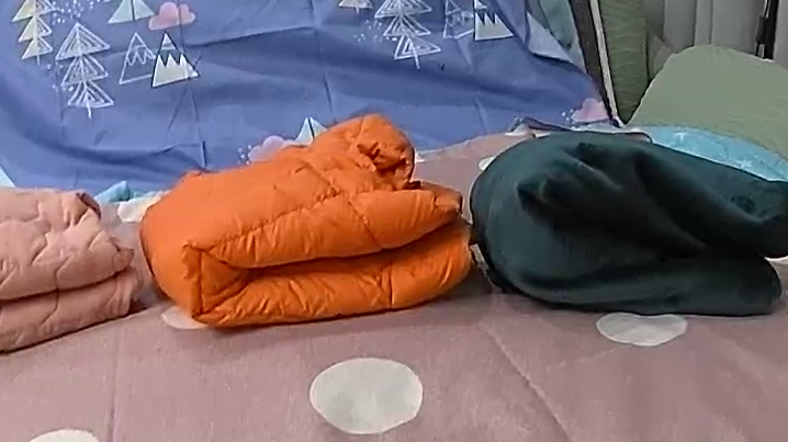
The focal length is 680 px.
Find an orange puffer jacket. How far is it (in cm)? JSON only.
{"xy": [331, 228], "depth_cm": 46.4}
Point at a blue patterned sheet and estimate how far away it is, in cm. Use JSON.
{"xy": [119, 69], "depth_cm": 108.8}
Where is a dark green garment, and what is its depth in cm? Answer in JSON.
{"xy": [582, 218], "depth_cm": 46.3}
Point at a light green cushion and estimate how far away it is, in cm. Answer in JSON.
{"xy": [716, 89], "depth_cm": 109.1}
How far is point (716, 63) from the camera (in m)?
1.119
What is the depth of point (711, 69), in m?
1.123
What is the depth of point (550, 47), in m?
1.246
